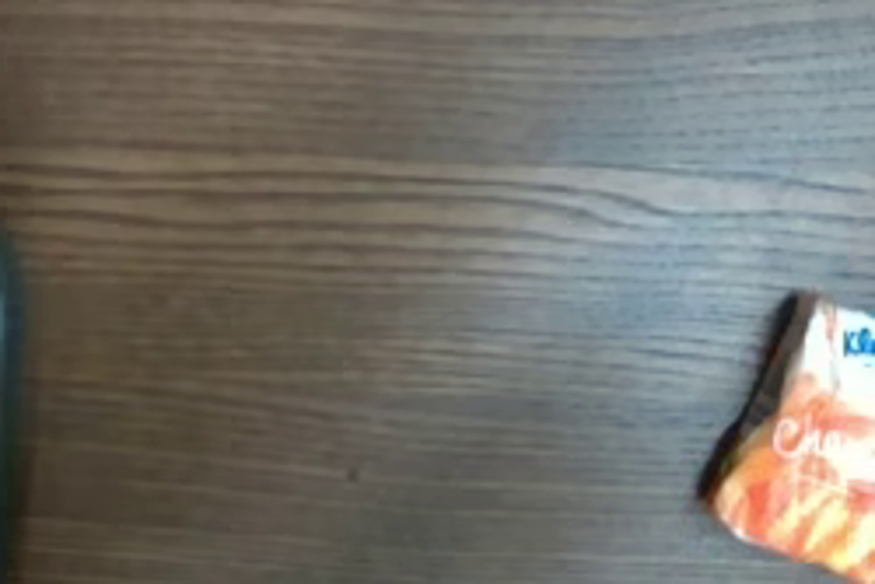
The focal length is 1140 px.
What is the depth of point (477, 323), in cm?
35.3
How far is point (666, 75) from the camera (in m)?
0.354
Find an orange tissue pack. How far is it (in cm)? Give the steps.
Position in the image: (820, 459)
Edges: (787, 552), (874, 320)
Apparent size = √((874 − 787)² + (552 − 320)²) = 248 px
Actual size ≈ 7.2 cm
Depth = focal length × actual size ÷ apparent size = 1140 × 7.2 ÷ 248 = 33.1 cm
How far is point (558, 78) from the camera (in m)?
0.353
